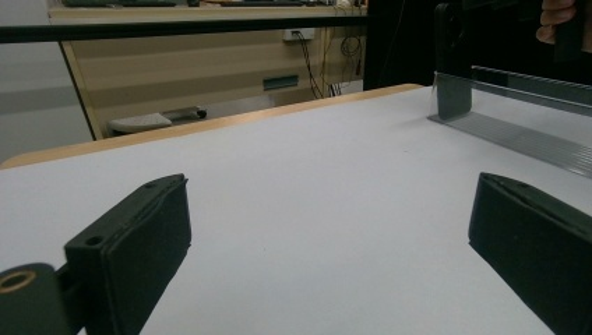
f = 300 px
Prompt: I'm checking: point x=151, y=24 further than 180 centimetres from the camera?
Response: No.

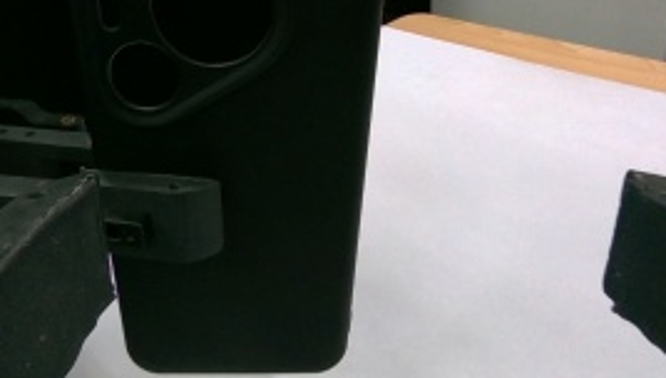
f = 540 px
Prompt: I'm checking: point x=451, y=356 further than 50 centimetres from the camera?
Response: No.

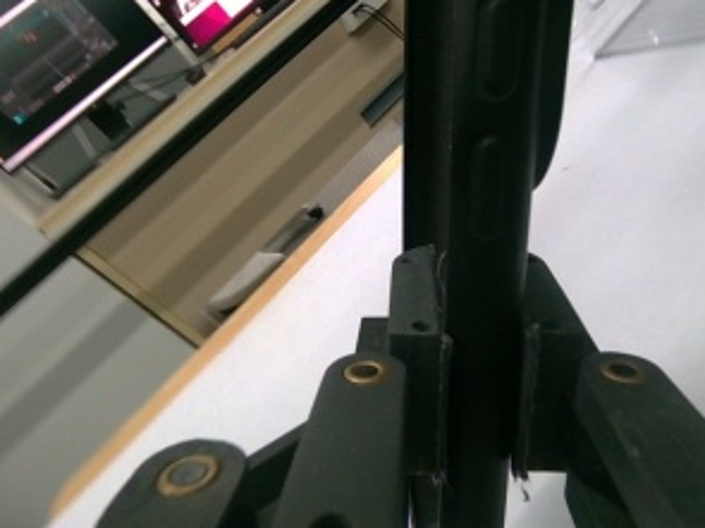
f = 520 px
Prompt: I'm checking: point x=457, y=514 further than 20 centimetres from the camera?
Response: No.

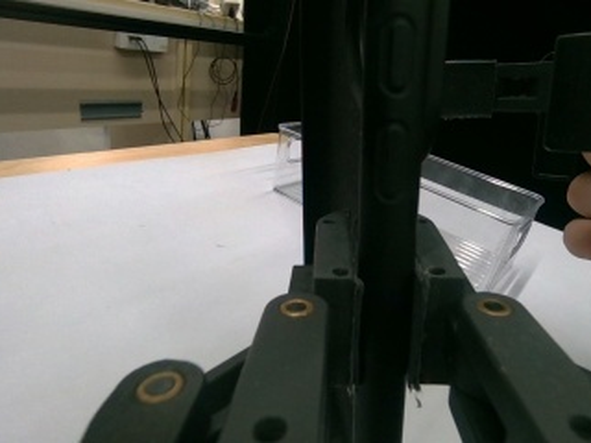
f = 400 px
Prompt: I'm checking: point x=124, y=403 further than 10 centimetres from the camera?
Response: No.

